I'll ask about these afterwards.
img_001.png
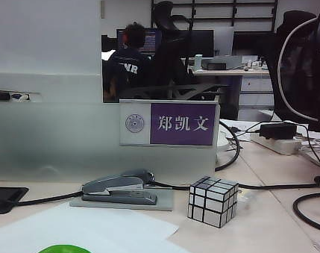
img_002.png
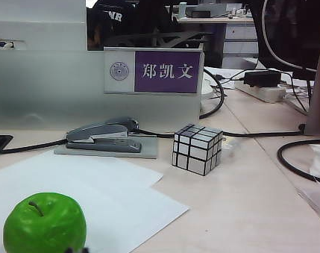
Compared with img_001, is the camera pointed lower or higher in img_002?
lower

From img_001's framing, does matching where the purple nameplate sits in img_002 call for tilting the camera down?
yes

